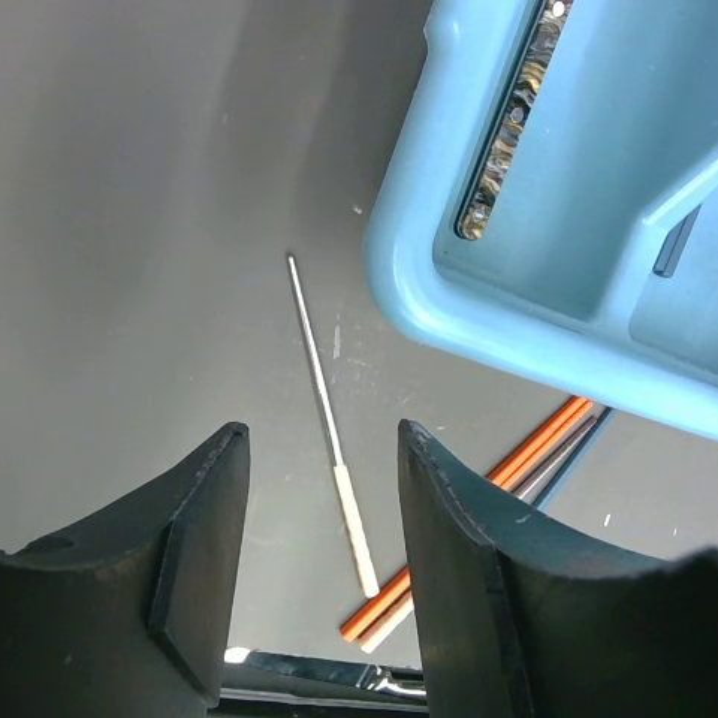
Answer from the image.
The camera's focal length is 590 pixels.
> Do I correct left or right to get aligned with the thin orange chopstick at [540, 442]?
The thin orange chopstick at [540, 442]? right.
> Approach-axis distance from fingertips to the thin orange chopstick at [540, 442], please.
About 0.092 m.
